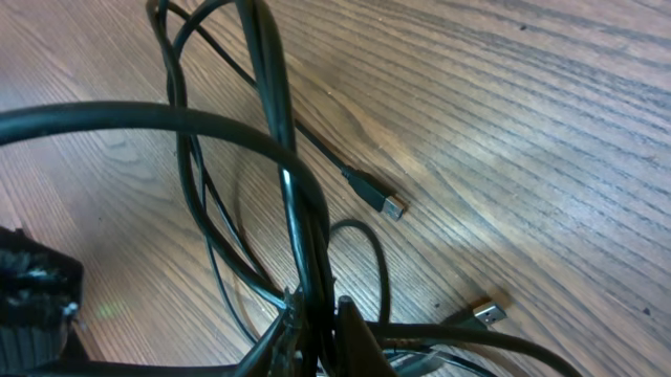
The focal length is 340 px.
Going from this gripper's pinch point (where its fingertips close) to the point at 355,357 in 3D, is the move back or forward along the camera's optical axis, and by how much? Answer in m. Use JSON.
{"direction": "back", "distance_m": 0.034}

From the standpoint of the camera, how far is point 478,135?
7.72 inches

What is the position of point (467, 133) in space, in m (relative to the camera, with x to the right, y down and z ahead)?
(0.078, -0.031, 0.199)

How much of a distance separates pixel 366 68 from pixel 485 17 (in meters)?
0.076

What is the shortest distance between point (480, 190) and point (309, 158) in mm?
115

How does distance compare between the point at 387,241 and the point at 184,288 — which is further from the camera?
the point at 184,288

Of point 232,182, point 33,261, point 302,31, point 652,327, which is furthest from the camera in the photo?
point 232,182

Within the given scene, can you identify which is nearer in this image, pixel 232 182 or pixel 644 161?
pixel 644 161

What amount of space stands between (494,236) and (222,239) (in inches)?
7.67

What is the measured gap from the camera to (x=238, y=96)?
0.913ft

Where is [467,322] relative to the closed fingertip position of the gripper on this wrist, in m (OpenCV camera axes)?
(0.076, 0.042, 0.098)

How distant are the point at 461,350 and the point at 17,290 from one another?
202 millimetres

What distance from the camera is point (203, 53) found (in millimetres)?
299

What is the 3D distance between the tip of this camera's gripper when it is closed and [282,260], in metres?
0.163

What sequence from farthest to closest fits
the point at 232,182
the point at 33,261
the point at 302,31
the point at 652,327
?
1. the point at 232,182
2. the point at 302,31
3. the point at 652,327
4. the point at 33,261

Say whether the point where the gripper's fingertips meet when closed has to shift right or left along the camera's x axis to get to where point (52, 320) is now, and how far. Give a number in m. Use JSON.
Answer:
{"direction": "left", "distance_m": 0.045}

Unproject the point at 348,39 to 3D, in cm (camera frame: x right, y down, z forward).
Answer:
(1.1, -10.3, 23.6)

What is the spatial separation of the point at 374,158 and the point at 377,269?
72 millimetres

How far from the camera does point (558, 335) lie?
0.174 metres

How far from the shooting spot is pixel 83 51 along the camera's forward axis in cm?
38.7

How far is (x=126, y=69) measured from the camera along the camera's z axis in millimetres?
348

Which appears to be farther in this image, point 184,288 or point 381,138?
point 184,288

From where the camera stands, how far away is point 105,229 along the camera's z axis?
35.2 cm

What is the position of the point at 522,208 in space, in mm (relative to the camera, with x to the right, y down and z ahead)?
(103, 12, 184)

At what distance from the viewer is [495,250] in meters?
0.189

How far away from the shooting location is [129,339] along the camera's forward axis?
1.072 feet

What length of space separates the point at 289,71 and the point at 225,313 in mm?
198
